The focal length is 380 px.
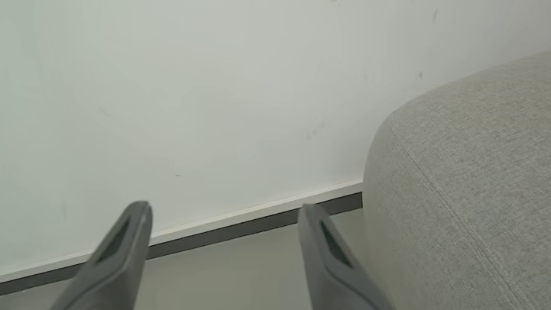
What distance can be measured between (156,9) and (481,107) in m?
0.484

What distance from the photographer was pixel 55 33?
59.8 centimetres

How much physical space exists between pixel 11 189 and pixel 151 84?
0.410 m

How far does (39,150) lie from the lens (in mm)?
695

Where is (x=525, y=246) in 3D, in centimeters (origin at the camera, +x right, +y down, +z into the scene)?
(16.1, 5.9, 25.2)

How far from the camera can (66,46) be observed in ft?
2.001

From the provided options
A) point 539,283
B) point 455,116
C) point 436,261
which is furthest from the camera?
point 455,116

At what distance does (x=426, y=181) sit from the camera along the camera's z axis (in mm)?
350

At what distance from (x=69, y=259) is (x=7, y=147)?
0.306m

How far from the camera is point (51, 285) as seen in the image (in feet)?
2.799

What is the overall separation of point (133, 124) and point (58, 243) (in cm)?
38.6

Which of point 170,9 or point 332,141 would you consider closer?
point 170,9

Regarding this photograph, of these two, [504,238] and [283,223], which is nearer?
[504,238]

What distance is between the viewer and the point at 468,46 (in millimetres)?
676

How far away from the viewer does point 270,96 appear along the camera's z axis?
0.687 meters

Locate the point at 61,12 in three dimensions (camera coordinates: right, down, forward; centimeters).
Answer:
(-35.0, -23.5, 58.5)

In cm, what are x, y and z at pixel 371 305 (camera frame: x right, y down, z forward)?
(1.9, 3.0, 7.4)

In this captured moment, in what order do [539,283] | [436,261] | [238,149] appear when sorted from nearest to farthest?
[539,283], [436,261], [238,149]

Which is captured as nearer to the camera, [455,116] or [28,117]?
[455,116]

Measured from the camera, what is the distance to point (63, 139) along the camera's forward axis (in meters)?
0.689

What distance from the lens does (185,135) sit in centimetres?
70.9

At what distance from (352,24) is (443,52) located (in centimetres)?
16.7

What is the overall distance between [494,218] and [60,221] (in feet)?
2.719
